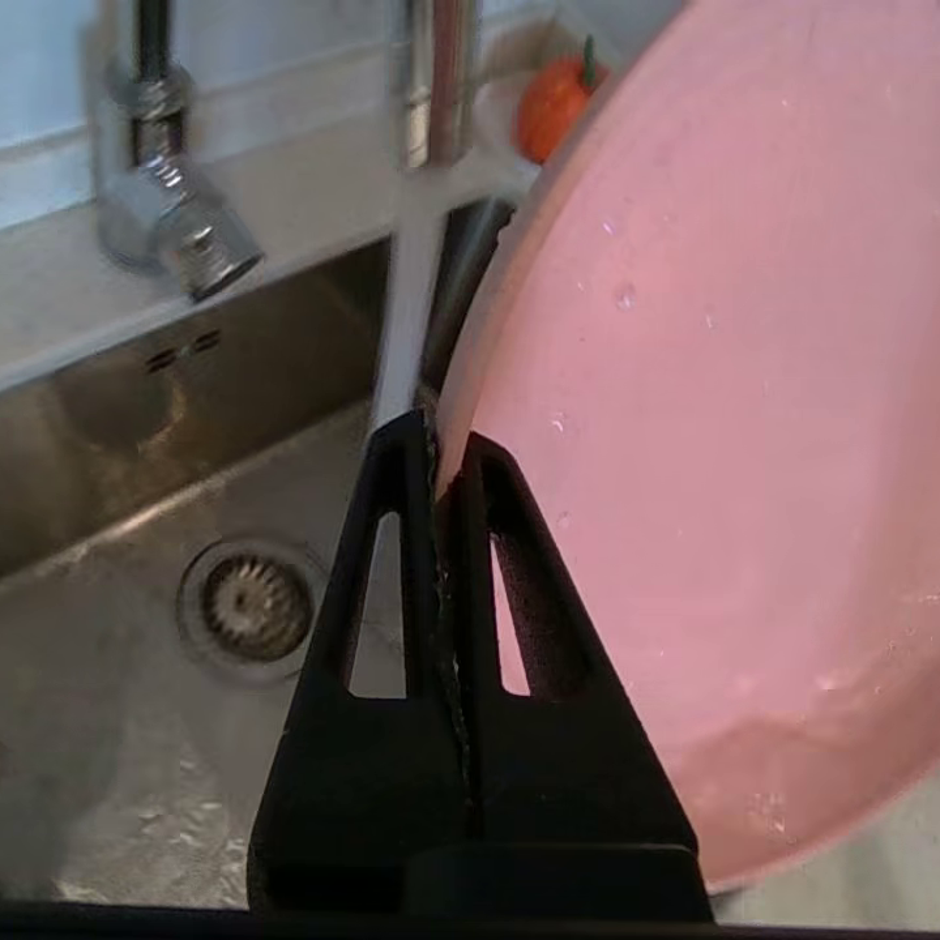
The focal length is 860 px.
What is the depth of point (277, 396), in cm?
66.2
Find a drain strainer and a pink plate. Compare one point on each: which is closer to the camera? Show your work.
Drain strainer: pixel (251, 589), depth ≈ 67.7 cm
Pink plate: pixel (820, 367), depth ≈ 17.7 cm
Depths: 17.7 < 67.7
Closer to the camera: pink plate
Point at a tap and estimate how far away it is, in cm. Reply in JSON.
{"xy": [170, 226], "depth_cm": 41.6}
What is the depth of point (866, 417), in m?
0.187
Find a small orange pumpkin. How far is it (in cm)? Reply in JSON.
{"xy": [564, 82], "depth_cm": 57.7}
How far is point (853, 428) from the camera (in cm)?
18.7
